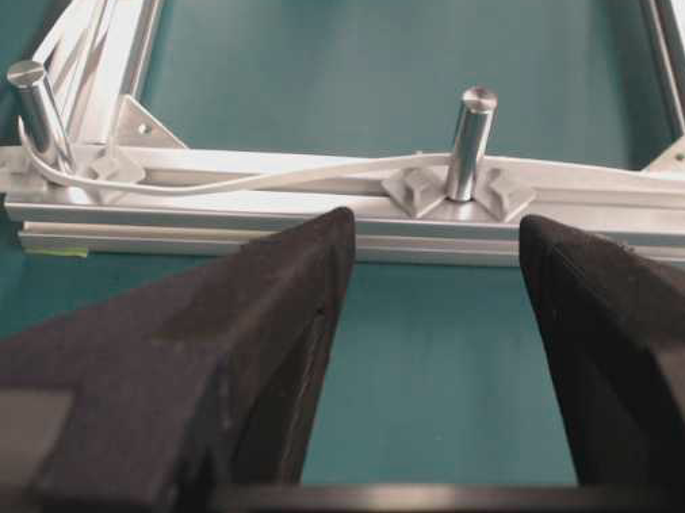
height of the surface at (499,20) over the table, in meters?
0.000 metres

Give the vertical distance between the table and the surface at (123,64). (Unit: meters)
0.024 metres

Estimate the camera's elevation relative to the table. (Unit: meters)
0.297 metres

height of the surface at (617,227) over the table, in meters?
0.025 metres

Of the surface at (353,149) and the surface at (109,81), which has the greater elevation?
the surface at (109,81)

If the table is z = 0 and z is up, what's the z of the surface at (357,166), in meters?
0.029 metres

